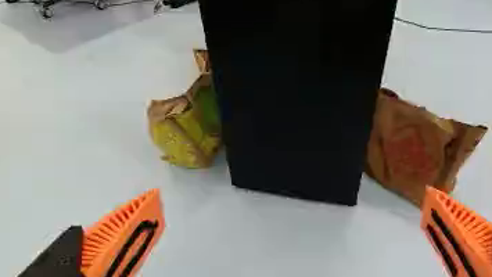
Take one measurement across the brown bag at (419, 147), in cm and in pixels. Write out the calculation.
Actual span ≈ 29.8 cm
Opposite edges: (401, 194), (432, 114)
Apparent span = √((432 − 401)² + (194 − 114)²) = 86 px
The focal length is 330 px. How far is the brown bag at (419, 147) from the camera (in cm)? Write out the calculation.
Distance = focal length × actual span / apparent span = 330 × 29.8 / 86 = 114.3 cm
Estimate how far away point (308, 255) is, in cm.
100.7
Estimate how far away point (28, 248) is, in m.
1.026
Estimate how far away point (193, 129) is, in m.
1.247
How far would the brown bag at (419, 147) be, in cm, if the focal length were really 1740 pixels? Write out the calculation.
Distance = focal length × actual span / apparent span = 1740 × 29.8 / 86 = 602.9 cm
